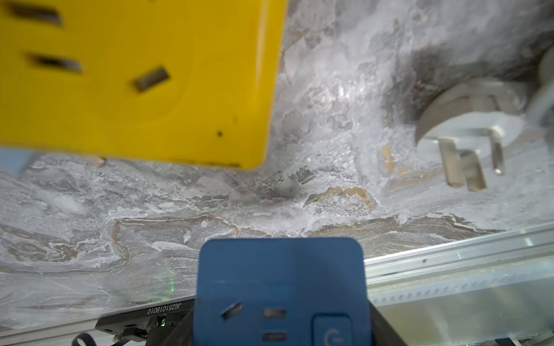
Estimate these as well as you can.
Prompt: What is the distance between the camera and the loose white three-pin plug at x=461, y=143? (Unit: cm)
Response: 9.1 centimeters

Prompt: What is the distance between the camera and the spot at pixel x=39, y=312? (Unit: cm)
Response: 24.6 centimeters

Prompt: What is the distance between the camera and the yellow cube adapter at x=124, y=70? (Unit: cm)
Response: 3.7 centimeters

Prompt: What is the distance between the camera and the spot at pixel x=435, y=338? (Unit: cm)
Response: 42.5 centimeters

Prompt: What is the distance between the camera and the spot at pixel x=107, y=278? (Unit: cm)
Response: 20.4 centimeters

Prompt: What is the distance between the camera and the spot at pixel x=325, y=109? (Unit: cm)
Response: 10.7 centimeters

